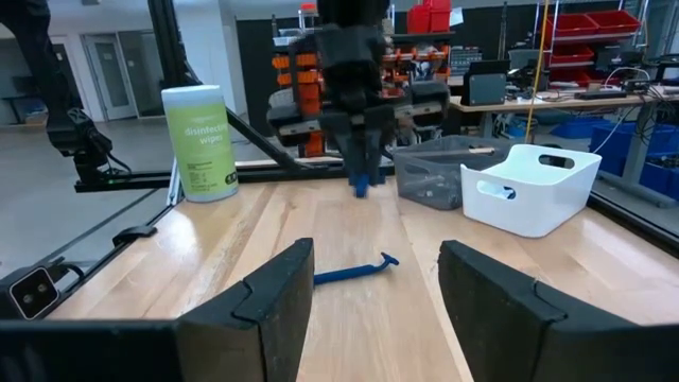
Query: The point at column 114, row 61 is further than the point at column 10, row 216 by how much?
Result: About 82.4 inches.
Query: The point at column 87, row 148 is further than the point at column 368, row 353 by how much?
Result: About 15.1 inches.
Query: The point at column 368, row 250 is further than the point at column 404, row 348 by how much?
Result: About 6.3 inches.
Query: How far off is the point at column 179, row 108 from whoever took this picture?
Result: It's about 23.1 inches away.
Query: How far are the point at column 368, row 250 and the point at column 179, row 108 from each other?
Result: Somewhere around 15.8 inches.
